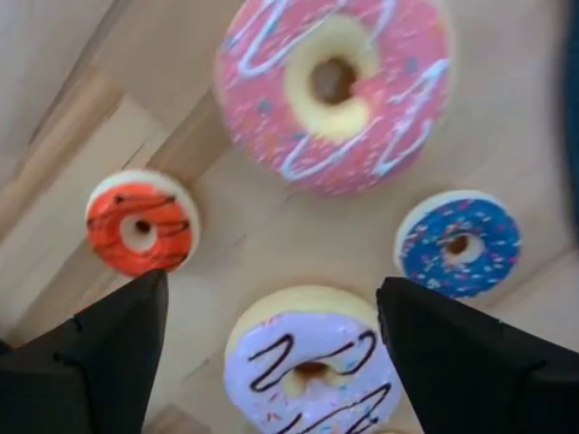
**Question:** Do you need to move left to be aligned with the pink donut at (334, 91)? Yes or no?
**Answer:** No.

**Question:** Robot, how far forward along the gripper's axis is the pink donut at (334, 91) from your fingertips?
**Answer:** ~0.064 metres.

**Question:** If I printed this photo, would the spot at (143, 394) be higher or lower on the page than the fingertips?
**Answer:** Lower.

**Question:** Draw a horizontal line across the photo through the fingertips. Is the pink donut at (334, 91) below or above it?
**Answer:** Above.

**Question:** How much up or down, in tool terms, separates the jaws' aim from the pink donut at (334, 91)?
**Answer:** 0.051 metres up.

